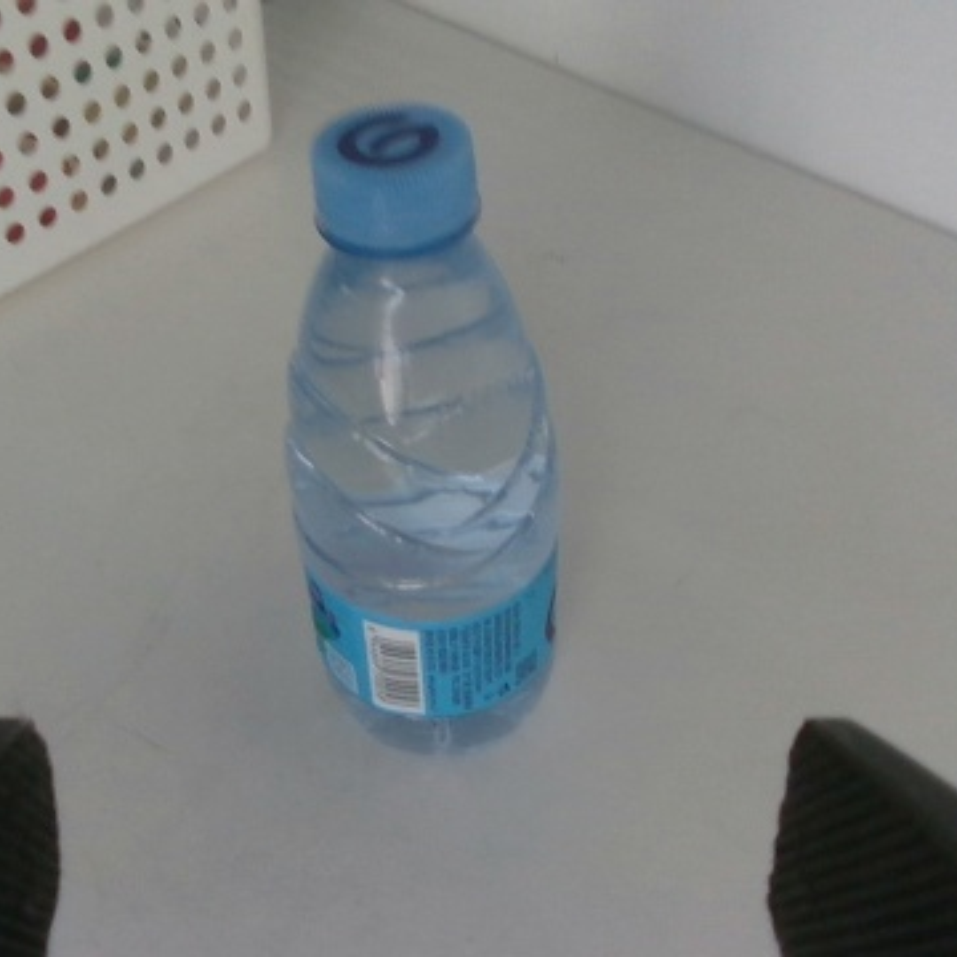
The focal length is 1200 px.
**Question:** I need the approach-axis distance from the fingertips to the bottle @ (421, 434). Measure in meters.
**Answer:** 0.135 meters.

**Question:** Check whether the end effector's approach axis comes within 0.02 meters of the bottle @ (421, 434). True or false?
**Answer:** True.

